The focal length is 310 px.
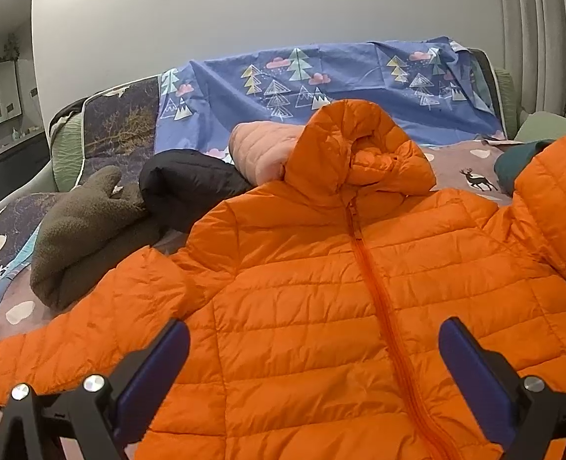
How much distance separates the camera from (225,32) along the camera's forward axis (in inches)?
46.86

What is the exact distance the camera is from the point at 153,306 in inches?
10.97

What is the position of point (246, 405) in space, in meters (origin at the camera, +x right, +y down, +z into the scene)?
(-0.030, 0.130, 0.200)

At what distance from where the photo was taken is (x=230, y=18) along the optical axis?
116.3 centimetres

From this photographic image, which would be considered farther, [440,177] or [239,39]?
[239,39]

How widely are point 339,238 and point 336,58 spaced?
102.0cm

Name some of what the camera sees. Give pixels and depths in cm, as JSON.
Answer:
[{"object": "teal garment", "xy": [516, 161], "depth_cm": 48.7}, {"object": "pink puffer", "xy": [258, 151], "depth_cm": 44.6}, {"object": "black garment", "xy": [189, 186], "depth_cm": 42.5}, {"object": "brown fleece", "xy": [75, 236], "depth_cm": 40.1}, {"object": "orange hooded puffer jacket", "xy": [342, 315], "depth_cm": 27.3}]

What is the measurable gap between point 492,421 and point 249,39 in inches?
58.71

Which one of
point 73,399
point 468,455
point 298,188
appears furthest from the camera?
point 298,188

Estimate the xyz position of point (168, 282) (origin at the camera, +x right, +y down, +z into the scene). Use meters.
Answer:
(-0.121, 0.055, 0.303)

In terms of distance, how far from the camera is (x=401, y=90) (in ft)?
3.558

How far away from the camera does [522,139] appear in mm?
980

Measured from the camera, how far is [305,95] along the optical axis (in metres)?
1.125

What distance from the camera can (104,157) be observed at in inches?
47.80

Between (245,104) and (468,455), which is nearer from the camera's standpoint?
(468,455)

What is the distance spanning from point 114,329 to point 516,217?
0.492 m

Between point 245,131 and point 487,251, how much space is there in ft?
1.469

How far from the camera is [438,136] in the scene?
1.057 metres
